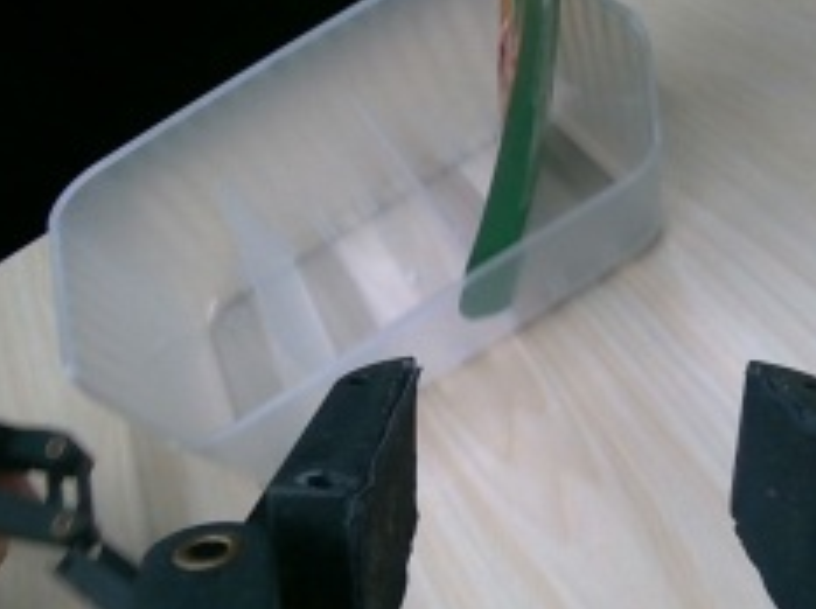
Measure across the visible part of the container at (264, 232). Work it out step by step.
Real span ~ 23.6 cm
Opposite edges: (74, 384), (645, 42)
Span in pixels = sqrt((645 - 74)**2 + (384 - 42)**2) = 666 px
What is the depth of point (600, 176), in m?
0.36
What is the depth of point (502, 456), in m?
0.30
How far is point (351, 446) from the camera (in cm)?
7.9
